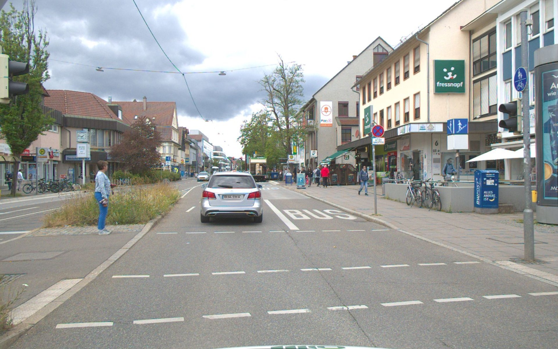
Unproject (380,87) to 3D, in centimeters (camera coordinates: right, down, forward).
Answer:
(845, -698, 4097)

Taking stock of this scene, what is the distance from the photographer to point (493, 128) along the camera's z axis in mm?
26629

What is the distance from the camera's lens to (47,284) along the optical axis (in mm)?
6208

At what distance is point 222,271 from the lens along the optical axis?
7.05 m

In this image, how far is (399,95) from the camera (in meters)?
35.8

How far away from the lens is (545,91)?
13262 millimetres

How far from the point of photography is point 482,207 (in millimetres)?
16011

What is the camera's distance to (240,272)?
697cm

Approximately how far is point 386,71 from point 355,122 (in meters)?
19.3

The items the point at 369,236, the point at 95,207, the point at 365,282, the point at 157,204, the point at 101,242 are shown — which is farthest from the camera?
the point at 157,204

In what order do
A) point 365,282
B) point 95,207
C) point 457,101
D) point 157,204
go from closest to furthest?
point 365,282, point 95,207, point 157,204, point 457,101

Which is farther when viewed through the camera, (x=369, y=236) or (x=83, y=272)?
(x=369, y=236)

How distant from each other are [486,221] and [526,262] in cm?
635

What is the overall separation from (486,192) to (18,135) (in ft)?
101

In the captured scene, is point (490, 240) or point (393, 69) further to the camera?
point (393, 69)

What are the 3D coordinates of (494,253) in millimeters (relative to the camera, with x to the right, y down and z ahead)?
(3990, 1472, 8883)

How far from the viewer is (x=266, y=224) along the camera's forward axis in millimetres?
13644

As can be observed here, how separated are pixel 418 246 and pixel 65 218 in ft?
29.4

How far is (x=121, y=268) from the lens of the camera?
718 centimetres

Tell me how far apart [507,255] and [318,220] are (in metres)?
6.77

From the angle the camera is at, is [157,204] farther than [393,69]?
No

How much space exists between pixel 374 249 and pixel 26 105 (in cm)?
3125

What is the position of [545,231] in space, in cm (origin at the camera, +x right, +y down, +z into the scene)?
(665, 145, 1190)
